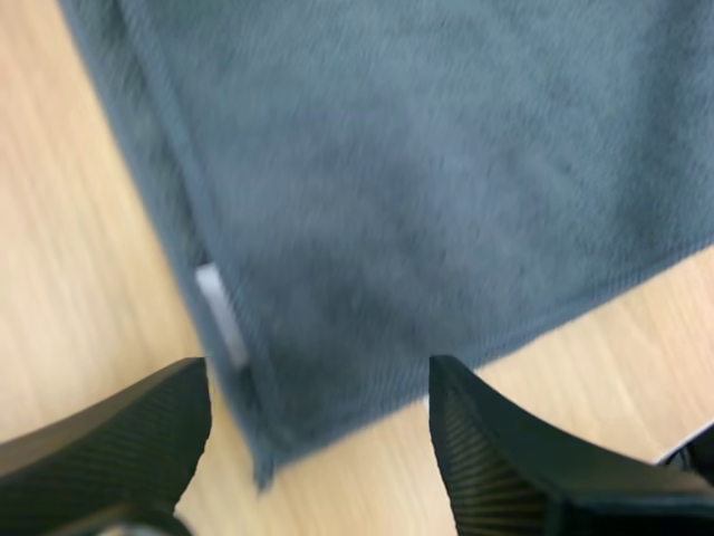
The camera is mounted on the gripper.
Input: At what distance from the camera does the surface at x=632, y=250 appear?
Output: 18.7 centimeters
Input: Which one is farther, camera-wise: the towel at x=424, y=168 or the small white label at x=220, y=315?
Output: the towel
Input: Checking: how far is the surface at x=147, y=471 from my camera right now?
Output: 9.0 centimeters
Input: What's the z-distance of the surface at x=128, y=137 from the camera?
Output: 12.8 centimeters
Input: I'm checking: the surface at x=534, y=432 further than 3 centimeters from the camera?
Output: yes
Input: depth of the surface at x=664, y=232 relative to the surface at x=242, y=357, how much more
Output: 6.0 centimeters
Input: what is distance of the surface at x=99, y=21 to the camera
Output: 12.7 centimeters
Input: I'm wondering how far the towel at x=424, y=168 is from the small white label at x=220, y=315.
Output: 8.7 centimeters
